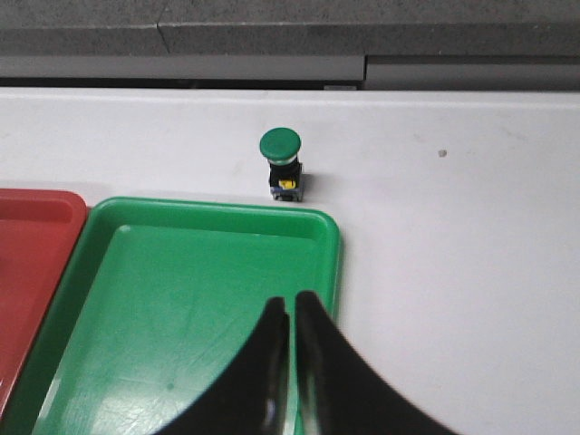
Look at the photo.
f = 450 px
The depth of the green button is 40.3 centimeters.
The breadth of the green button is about 3.6 centimeters.
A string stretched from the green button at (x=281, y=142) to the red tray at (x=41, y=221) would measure 27.6 centimeters.
